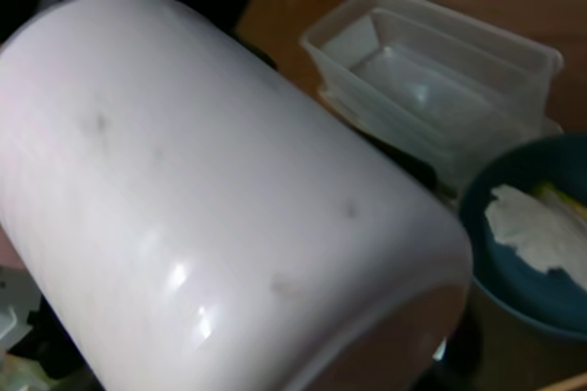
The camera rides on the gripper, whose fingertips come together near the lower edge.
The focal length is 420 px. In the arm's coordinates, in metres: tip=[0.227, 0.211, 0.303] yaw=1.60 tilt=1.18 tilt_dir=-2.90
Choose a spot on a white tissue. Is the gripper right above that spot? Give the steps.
White tissue: pixel (556, 243)
Going straight down, the gripper lands at: (252, 384)
Error right in the image: about 0.145 m
Error up in the image: about 0.183 m
Image right, in the arm's axes = (cos(yaw), sin(yaw)) = (cos(1.60), sin(1.60)) = (-0.029, 1.000)
Image up, in the arm's axes = (-sin(yaw), cos(yaw)) = (-1.000, -0.029)
Move = error right * image right + error up * image up = 0.145 * (-0.029, 1.000) + 0.183 * (-1.000, -0.029) = (-0.187, 0.140) m
New position = tip + move = (0.227, 0.211) + (-0.187, 0.140) = (0.040, 0.351) m
Distance to move = sqrt((-0.187)^2 + 0.140^2) = 0.234 m
Lined up (within 0.02 m)? 0.234 >= 0.02, so no
